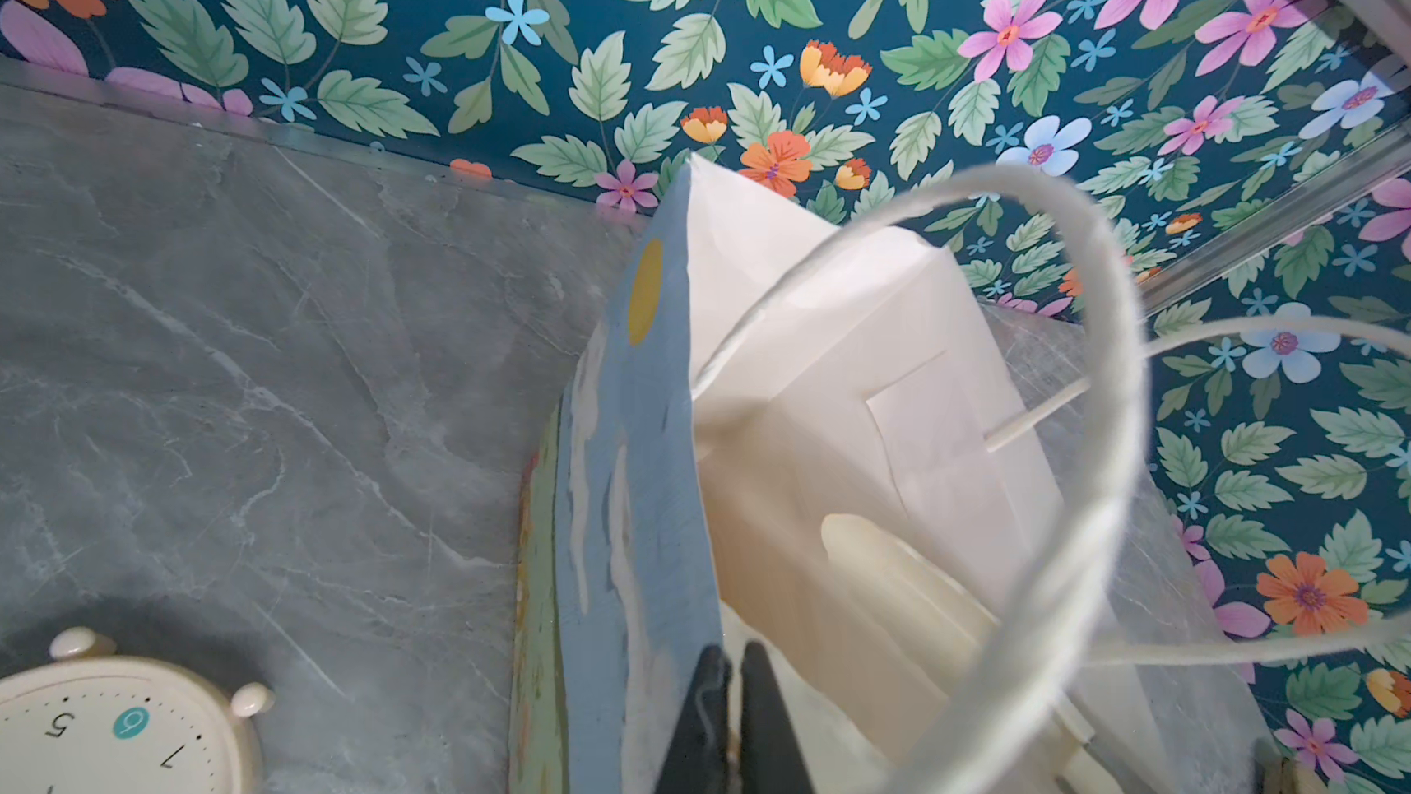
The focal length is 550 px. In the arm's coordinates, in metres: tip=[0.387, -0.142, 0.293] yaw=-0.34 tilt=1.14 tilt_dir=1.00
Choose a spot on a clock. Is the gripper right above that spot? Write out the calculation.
Clock: at (107, 750)
Where the gripper would land: (625, 713)
Error right in the picture ≈ -0.154 m
Error up in the picture ≈ -0.002 m
Picture right, in the arm's axes = (cos(yaw), sin(yaw)) = (cos(-0.34), sin(-0.34)) = (0.943, -0.333)
Picture up, in the arm's axes = (-sin(yaw), cos(yaw)) = (0.333, 0.943)
Move = error right × picture right + error up × picture up = -0.154 × (0.943, -0.333) + (-0.002) × (0.333, 0.943) = (-0.146, 0.049) m
New position = tip + move = (0.387, -0.142) + (-0.146, 0.049) = (0.241, -0.093) m
Length of the move = √((-0.146)² + 0.049²) = 0.154 m
Lined up (within 0.02 m)? 0.154 ≥ 0.02, so no
